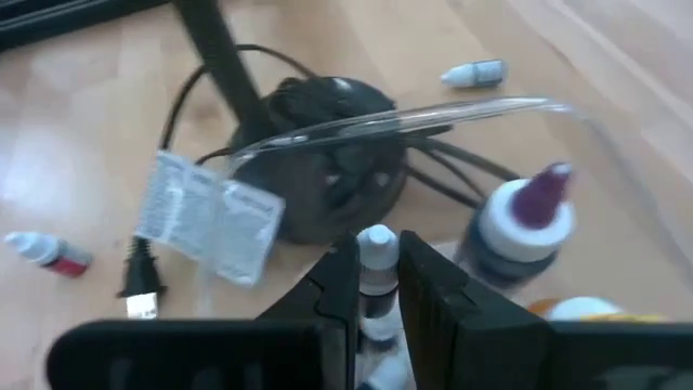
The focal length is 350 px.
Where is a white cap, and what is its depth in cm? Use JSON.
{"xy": [37, 245], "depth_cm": 21.4}
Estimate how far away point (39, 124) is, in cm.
32.8
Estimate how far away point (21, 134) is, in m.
0.33
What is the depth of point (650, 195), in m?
0.22
